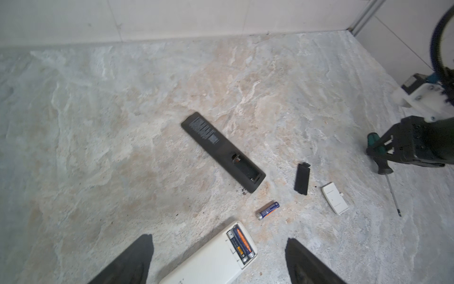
An arrow drawn on the photo from the screwdriver @ (385, 170) to the battery @ (260, 215) points which way horizontally, right or left? left
Suppose the screwdriver @ (385, 170) and the battery @ (260, 215) trade spots. Would the screwdriver @ (385, 170) then be the one farther right in the image? no
